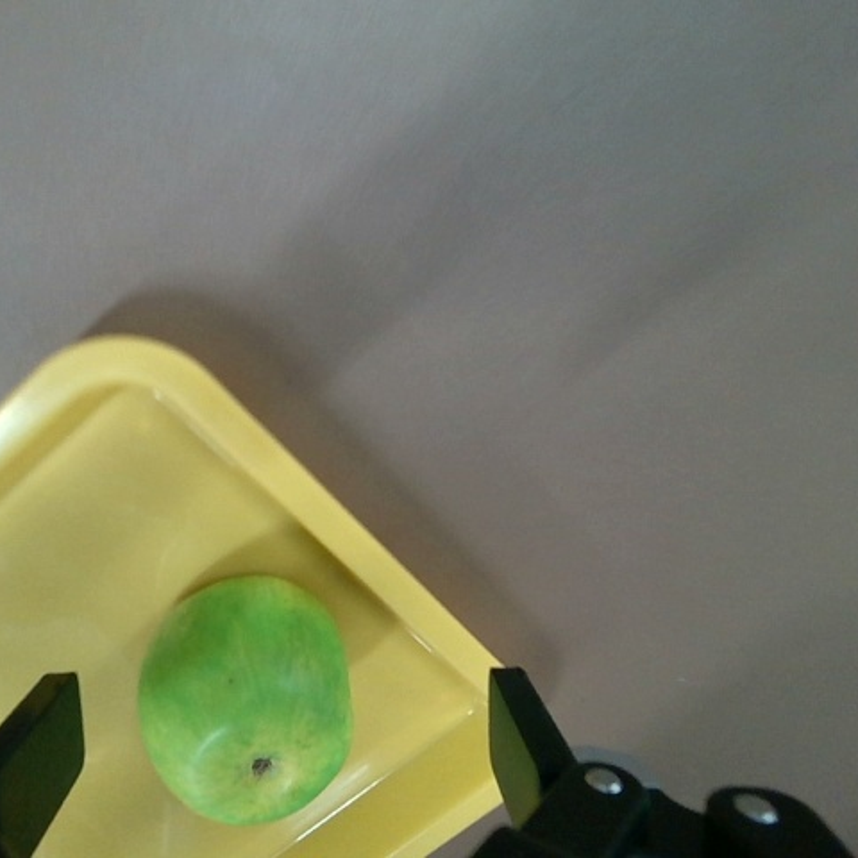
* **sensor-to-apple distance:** 221 millimetres
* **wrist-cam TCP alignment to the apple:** 16 millimetres left / 27 millimetres down
